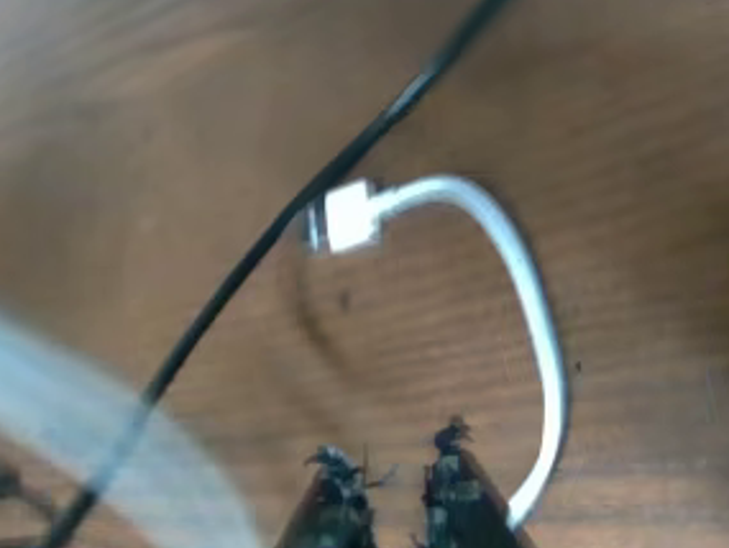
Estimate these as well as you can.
Query: What's the depth of the spot at (528, 60) in this frame? Report lengths in millimetres.
Result: 201
Query: Can you tell if the spot at (372, 47) is closer to the camera than the spot at (85, 208)? Return a boolean.
Result: True
Query: Distance of the spot at (650, 318) from the lens? Report lengths in millimetres.
Result: 169
